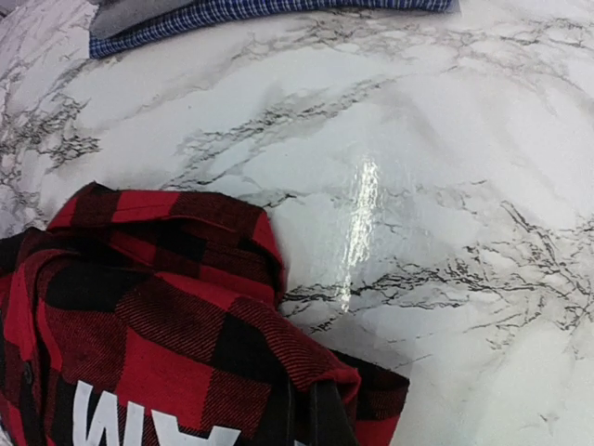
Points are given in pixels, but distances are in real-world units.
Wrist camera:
If I drew a straight line from pixel 423,419 to pixel 493,319, how long would it be?
Answer:
0.057m
If I drew a straight line from pixel 120,222 to pixel 102,362, how long would it be?
Answer:
0.070m
If I drew a straight line from pixel 419,353 to pixel 283,347, how long would it be?
Answer:
0.077m
Tell me if pixel 120,222 is nearer to the camera than 0.3m. Write 1 for yes and 0 for no.
Answer:
1
What is the depth value of pixel 419,353?
Answer:
0.130m
How much farther off is pixel 40,41 than pixel 493,319?
Answer:
0.157m
